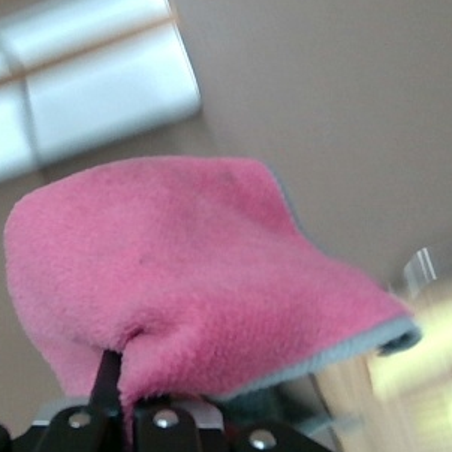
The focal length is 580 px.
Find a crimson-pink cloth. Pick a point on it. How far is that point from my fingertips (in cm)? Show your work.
Where the fingertips would meet: pixel (137, 397), depth ≈ 16.4 cm
Crimson-pink cloth: pixel (174, 262), depth ≈ 14.3 cm
Forward = object depth − fingertip depth = 14.3 − 16.4 = -2.1 cm
Right of the fingertips ≈ 1.0 cm
Down from the fingertips ≈ -4.2 cm
Distance = √(forward² + right² + down²) = √((-2.1)² + 1.0² + (-4.2)²) = 4.8 cm
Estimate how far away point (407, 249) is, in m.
0.400
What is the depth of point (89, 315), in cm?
13.8
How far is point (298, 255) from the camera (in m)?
0.155
